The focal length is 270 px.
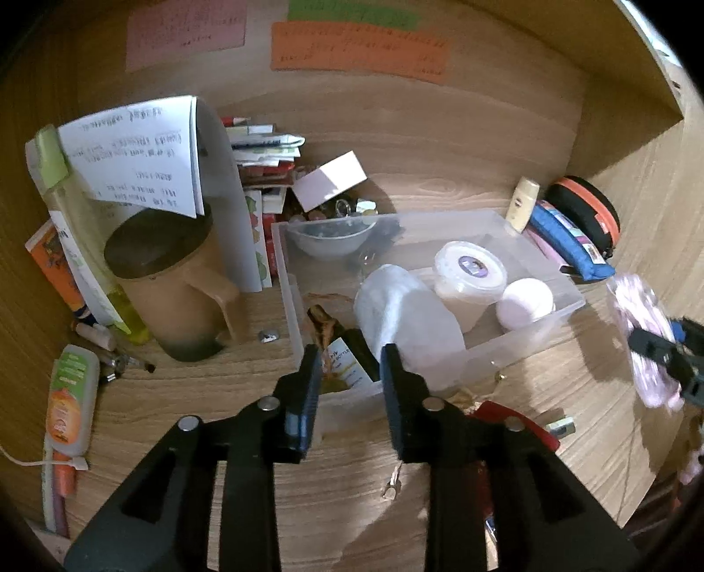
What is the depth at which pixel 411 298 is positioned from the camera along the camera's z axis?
15.2 cm

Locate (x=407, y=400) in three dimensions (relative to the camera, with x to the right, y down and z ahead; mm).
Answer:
(18, 37, 81)

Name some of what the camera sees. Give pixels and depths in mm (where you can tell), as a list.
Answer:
- grey bowl [330,240]: 254 mm
- rope bag [638,317]
- lidded brown mug [163,273]: 134 mm
- white tub [471,269]: 213 mm
- dark labelled bottle [346,359]: 170 mm
- clear plastic bin [535,328]

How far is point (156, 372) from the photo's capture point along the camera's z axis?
0.186 metres

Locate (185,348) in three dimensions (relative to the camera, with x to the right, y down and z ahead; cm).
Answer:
(-13.4, 5.1, 18.3)

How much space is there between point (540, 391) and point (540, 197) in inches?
14.86

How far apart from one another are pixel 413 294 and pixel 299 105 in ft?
0.803

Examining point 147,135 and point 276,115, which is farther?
point 276,115

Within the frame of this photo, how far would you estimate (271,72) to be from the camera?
0.701 feet

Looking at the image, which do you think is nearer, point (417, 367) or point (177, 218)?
point (417, 367)

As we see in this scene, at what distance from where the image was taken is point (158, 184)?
0.116m

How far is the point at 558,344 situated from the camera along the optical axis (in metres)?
0.236

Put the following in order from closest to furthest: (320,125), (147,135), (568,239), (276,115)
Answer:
1. (147,135)
2. (276,115)
3. (320,125)
4. (568,239)

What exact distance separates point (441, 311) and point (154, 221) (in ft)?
0.675

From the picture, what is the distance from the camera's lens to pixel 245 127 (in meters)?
0.214

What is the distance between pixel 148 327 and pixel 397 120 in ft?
1.119

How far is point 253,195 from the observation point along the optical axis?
205 mm

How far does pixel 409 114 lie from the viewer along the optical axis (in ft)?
0.922
